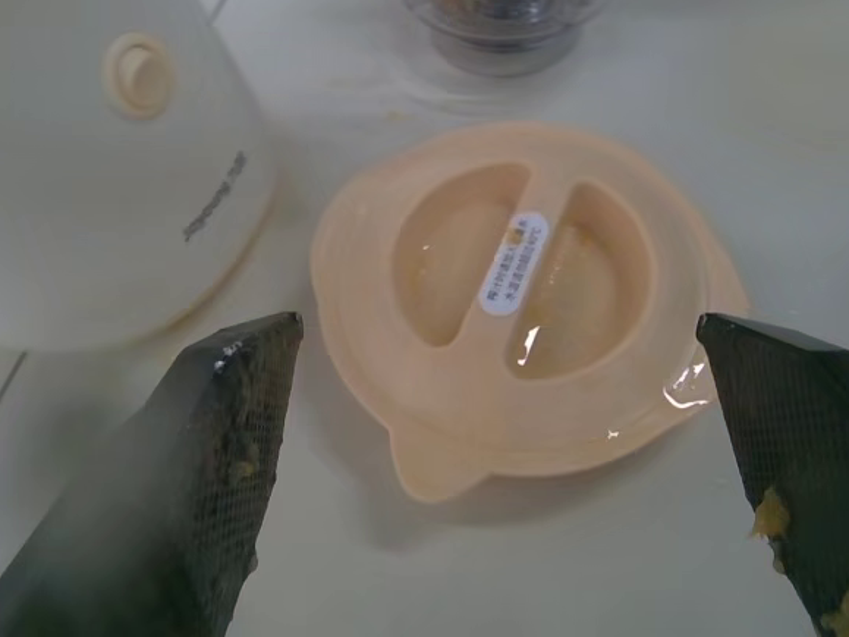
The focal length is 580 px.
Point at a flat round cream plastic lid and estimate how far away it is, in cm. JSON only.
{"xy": [519, 304], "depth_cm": 17.0}
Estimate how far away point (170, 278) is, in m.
0.19
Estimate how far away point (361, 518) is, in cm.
16.7
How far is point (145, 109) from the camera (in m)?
0.16
